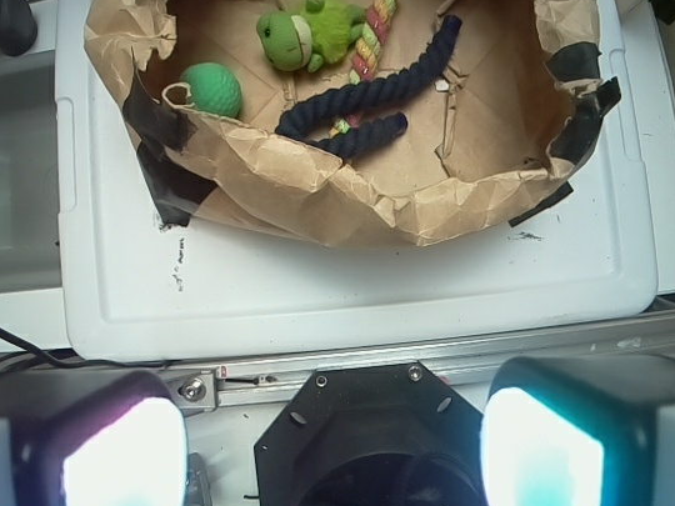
lens-to-brown paper basket at (353, 200) distance ... 165 millimeters
measured depth of the lime-green plush animal at (304, 30) ... 248 millimeters
depth to the green ball at (210, 89) ... 252 millimeters
3D dist the white lid at (353, 281) to the brown paper basket at (353, 200) ... 117 millimeters
